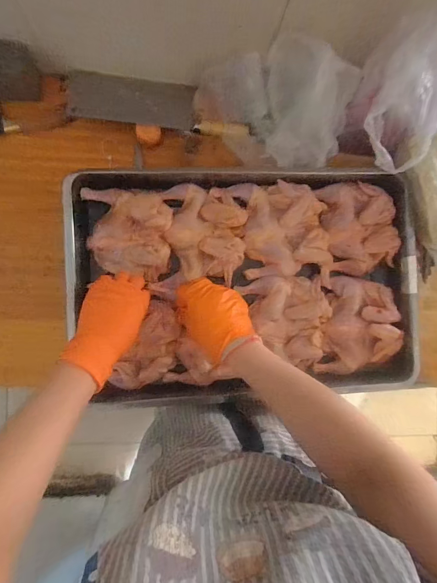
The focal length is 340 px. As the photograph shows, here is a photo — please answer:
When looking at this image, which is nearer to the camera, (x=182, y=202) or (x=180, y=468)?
(x=180, y=468)

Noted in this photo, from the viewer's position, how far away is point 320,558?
0.802ft

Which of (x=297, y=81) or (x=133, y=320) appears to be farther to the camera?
(x=297, y=81)

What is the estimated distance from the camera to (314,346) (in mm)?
590

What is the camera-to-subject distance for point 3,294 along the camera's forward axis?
644mm

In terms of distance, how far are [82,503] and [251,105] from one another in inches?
53.14

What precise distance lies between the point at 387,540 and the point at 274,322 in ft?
1.21

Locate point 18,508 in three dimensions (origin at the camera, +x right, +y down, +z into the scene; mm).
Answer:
(-176, 190, 295)

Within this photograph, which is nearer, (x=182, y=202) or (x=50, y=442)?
(x=50, y=442)

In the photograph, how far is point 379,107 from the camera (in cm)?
53.0

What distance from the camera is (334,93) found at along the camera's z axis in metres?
0.55

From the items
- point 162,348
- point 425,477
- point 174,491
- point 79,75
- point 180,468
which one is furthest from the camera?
point 79,75

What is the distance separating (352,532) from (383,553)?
0.03 meters

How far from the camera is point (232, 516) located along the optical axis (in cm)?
32.8

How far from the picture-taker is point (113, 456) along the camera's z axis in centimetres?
141.9

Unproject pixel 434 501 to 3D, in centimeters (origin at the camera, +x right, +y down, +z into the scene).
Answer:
(17.9, 17.5, 28.0)

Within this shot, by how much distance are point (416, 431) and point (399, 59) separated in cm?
157.3

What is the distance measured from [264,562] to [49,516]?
113.9 centimetres

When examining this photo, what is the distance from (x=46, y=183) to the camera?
2.152ft

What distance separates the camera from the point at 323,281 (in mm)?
601

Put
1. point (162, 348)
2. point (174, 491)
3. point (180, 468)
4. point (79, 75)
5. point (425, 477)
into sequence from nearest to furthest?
point (425, 477) < point (174, 491) < point (180, 468) < point (162, 348) < point (79, 75)

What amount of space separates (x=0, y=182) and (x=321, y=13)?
0.64 metres

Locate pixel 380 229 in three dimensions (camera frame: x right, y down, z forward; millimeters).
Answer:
(278, -107, 578)
